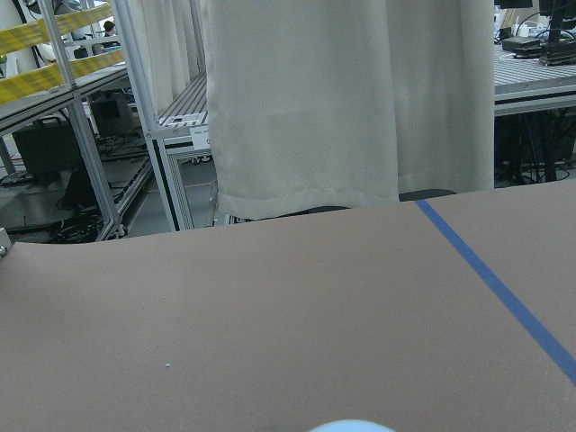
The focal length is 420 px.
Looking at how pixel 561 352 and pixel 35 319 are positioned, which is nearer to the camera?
pixel 561 352

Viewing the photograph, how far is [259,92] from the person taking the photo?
890mm

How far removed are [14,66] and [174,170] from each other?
4.379 ft

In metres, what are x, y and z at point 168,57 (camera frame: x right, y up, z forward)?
(-0.358, 0.483, 1.255)

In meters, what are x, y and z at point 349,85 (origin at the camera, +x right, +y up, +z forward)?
(0.131, 0.280, 0.886)

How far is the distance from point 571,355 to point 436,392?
0.245 feet

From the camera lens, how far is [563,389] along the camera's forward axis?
0.194 m

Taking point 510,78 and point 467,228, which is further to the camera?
point 510,78

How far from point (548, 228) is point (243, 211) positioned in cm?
73.6

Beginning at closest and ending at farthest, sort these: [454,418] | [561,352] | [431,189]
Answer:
[454,418], [561,352], [431,189]

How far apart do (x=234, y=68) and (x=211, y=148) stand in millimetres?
180

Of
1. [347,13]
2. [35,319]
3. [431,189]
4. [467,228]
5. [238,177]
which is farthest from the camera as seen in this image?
[431,189]

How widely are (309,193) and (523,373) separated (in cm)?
82.3

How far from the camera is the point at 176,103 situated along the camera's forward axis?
122.6cm

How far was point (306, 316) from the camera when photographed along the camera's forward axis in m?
0.263

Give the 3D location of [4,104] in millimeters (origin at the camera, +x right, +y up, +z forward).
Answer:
(-1062, 424, 1559)

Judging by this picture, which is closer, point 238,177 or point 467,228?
point 467,228

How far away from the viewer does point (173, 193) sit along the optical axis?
3.251 ft

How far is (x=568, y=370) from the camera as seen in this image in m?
0.203

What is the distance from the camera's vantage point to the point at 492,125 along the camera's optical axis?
88.7 cm

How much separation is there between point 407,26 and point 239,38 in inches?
13.61

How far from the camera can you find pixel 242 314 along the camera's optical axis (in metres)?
0.273

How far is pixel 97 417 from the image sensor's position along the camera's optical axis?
212mm
